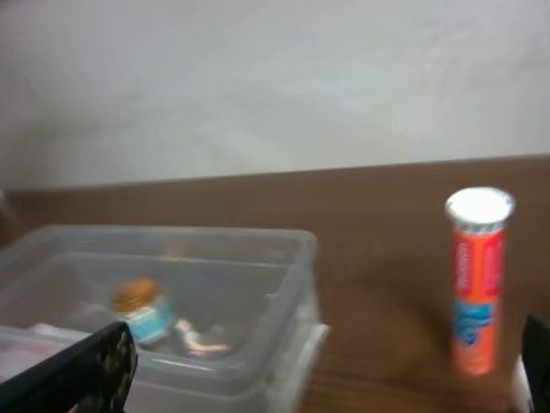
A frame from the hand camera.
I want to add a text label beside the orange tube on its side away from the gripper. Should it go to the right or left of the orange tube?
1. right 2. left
1. right
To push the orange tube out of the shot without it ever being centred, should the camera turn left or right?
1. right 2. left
2. left
